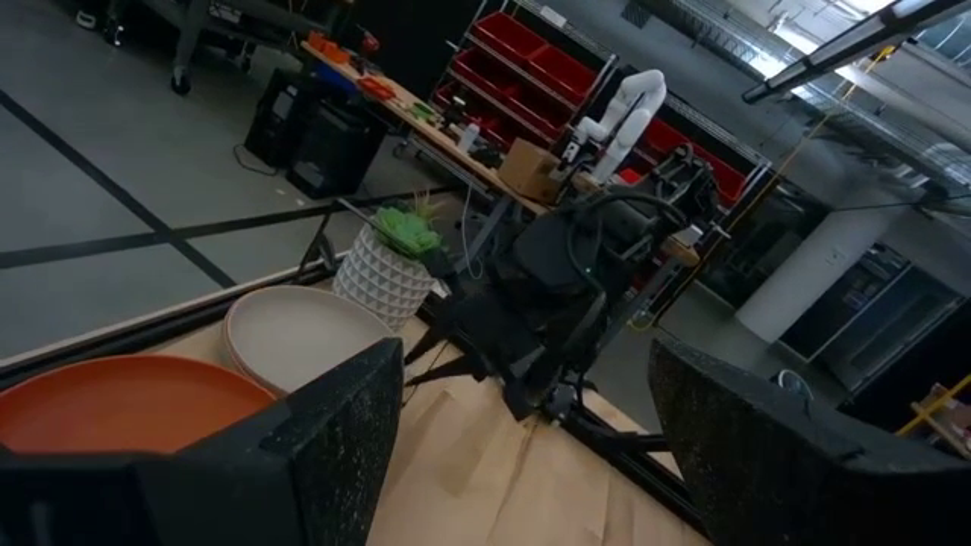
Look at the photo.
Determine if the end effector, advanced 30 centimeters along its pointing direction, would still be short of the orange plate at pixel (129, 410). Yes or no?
no
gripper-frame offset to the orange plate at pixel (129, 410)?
25.9 centimeters to the left; 14.6 centimeters down; 18.8 centimeters forward
